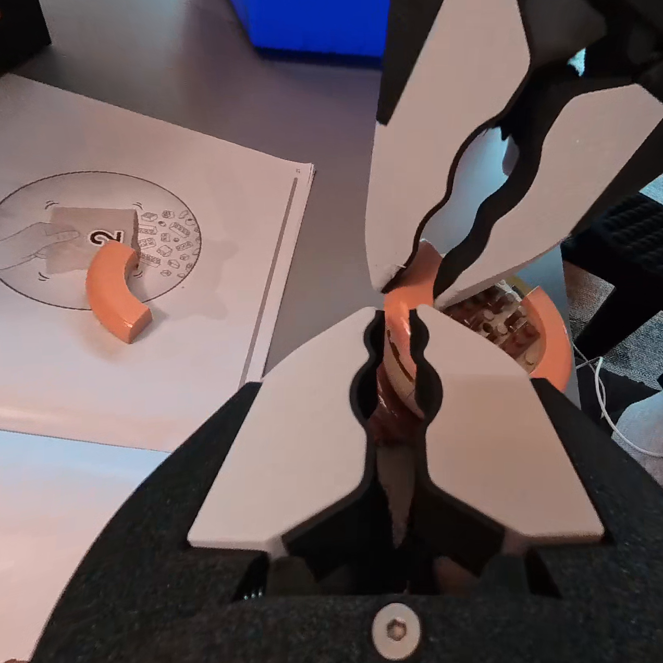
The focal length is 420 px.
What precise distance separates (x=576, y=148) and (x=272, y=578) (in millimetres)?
126

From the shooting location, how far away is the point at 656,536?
55 millimetres

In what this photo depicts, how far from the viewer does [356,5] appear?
1.048ft

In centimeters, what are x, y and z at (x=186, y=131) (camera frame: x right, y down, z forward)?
(-8.6, -12.4, 28.3)

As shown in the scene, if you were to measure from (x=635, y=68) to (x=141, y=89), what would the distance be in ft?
0.94

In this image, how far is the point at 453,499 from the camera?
0.07 meters

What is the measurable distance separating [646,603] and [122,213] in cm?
25.9

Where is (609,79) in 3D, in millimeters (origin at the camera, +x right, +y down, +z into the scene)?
(74, -67, 102)

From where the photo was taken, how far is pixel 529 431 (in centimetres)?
7.6

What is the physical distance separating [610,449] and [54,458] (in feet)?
0.60

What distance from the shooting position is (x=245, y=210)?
0.848 ft

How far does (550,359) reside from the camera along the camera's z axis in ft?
0.50

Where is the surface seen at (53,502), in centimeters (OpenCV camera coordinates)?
(-9.2, 5.8, 15.9)

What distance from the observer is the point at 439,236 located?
282 millimetres

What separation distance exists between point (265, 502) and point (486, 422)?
0.143ft

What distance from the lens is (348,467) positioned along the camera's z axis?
0.07 metres

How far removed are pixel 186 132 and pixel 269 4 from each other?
11.6 cm

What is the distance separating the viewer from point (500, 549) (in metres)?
0.06
